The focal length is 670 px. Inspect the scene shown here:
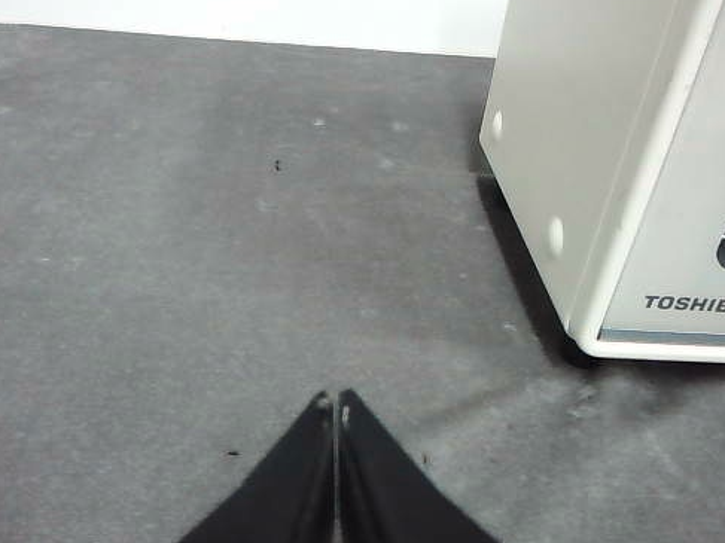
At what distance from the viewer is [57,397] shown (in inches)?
10.52

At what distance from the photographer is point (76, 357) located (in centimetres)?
28.7

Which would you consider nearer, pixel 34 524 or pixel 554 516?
pixel 34 524

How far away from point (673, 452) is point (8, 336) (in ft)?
0.93

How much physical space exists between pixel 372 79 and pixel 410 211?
243mm

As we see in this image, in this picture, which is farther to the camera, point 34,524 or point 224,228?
point 224,228

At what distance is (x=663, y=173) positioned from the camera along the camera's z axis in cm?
23.6

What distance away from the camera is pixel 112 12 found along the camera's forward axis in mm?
657

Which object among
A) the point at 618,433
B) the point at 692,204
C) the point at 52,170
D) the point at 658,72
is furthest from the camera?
the point at 52,170

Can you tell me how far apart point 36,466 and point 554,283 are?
0.22 meters

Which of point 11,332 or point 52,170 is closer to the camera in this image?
point 11,332

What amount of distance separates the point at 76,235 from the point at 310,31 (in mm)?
398

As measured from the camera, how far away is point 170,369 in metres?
0.29

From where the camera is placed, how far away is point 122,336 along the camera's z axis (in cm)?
30.0

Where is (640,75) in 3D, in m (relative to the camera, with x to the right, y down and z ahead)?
(0.094, -0.067, 0.231)

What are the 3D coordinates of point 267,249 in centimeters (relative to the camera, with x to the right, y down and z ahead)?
(-5.2, -1.2, 36.9)

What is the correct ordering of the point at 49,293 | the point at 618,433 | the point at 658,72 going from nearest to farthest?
1. the point at 658,72
2. the point at 618,433
3. the point at 49,293

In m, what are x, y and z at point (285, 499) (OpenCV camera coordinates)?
(-0.010, 0.028, 0.084)

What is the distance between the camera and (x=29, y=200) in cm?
38.8

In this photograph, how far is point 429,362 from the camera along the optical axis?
12.08 inches

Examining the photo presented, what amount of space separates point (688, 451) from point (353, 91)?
0.41 meters

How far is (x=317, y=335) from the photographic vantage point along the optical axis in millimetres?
314

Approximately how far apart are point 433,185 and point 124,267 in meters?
0.21
